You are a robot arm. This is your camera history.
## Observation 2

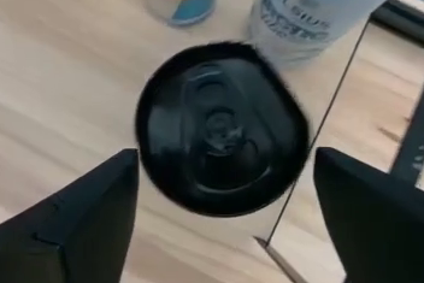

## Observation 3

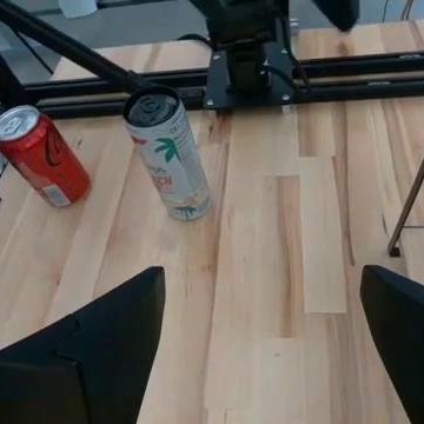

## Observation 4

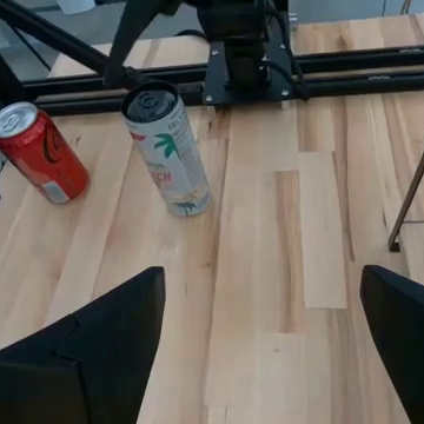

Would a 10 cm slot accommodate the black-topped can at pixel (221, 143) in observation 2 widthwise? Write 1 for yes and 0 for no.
1

